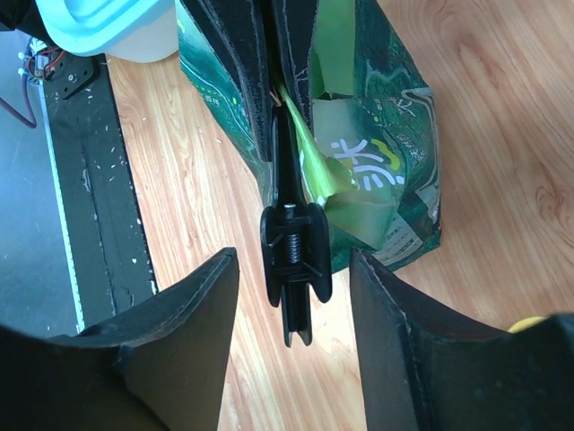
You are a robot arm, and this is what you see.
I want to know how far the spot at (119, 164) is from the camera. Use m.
Approximately 0.458 m.
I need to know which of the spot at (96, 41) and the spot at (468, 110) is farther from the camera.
The spot at (96, 41).
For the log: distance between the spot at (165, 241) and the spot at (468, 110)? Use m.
Approximately 0.317 m.
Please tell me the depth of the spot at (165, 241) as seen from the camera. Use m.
Approximately 0.417 m.
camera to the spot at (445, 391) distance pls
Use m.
Approximately 0.055 m.
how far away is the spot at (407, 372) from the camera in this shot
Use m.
Approximately 0.068 m.
